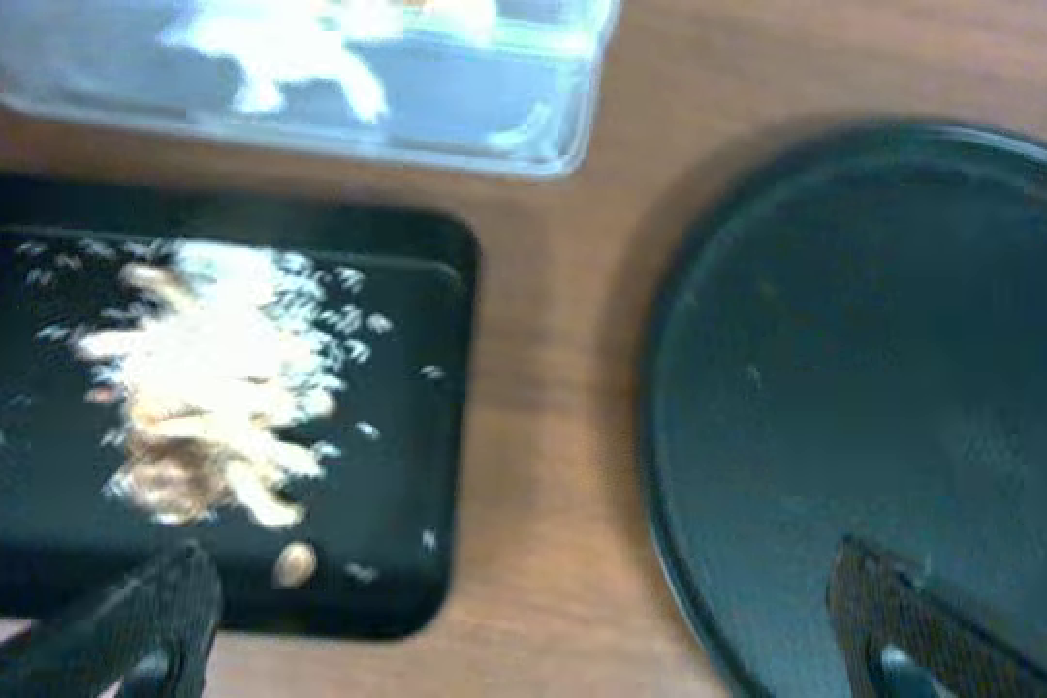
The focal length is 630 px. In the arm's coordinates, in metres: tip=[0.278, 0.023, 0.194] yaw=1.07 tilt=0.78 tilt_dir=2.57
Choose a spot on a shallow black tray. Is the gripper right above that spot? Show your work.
Shallow black tray: at (402, 291)
Where the gripper would land: (496, 568)
Error right in the picture ≈ -0.051 m
Error up in the picture ≈ 0.135 m
Picture right, in the arm's axes = (cos(yaw), sin(yaw)) = (cos(1.07), sin(1.07)) = (0.480, 0.877)
Picture up, in the arm's axes = (-sin(yaw), cos(yaw)) = (-0.877, 0.480)
Move = error right · picture right + error up · picture up = -0.051 · (0.480, 0.877) + 0.135 · (-0.877, 0.480) = (-0.143, 0.020) m
Goal = tip + move = (0.278, 0.023) + (-0.143, 0.020) = (0.135, 0.043) m
Length of the move = √((-0.143)² + 0.020²) = 0.144 m
Lined up (within 0.02 m)? 0.144 ≥ 0.02, so no
